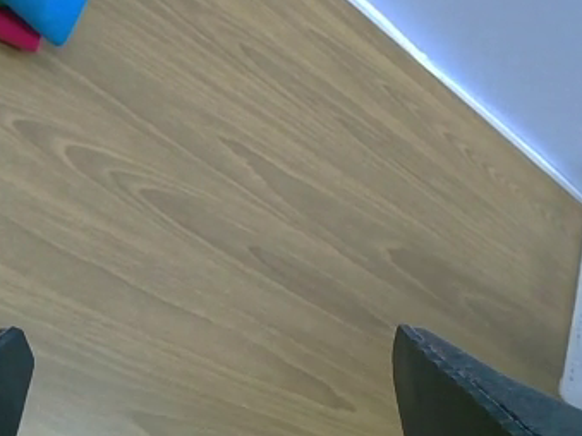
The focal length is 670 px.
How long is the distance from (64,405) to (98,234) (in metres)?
0.111

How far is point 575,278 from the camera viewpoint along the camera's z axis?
81.1 centimetres

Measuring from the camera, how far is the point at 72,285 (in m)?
0.401

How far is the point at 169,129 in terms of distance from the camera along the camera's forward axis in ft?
1.598

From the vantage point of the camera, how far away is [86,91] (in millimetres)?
451

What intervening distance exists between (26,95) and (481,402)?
1.285ft

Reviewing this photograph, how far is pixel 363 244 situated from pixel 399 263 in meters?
0.045

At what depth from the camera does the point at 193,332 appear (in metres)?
0.447

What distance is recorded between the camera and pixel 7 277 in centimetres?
37.6

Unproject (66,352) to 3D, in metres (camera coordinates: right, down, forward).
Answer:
(-0.134, 0.080, 0.385)

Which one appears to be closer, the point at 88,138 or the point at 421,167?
the point at 88,138

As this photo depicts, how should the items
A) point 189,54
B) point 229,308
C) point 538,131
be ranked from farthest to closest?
point 538,131 → point 189,54 → point 229,308

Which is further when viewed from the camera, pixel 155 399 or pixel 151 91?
pixel 151 91

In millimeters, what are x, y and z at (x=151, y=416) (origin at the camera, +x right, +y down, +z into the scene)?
(-87, 124, 408)

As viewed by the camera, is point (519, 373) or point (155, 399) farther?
point (519, 373)

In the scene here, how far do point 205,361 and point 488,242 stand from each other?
38.1cm

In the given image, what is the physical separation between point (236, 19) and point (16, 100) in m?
0.218

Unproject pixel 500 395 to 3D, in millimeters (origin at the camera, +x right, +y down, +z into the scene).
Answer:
(31, 27, 101)

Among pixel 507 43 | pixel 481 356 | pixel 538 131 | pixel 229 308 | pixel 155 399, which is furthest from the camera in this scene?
pixel 538 131

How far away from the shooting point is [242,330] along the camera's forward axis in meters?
0.475

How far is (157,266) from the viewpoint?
17.51 inches

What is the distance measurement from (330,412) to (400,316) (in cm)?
12.4

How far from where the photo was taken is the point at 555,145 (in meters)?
0.833
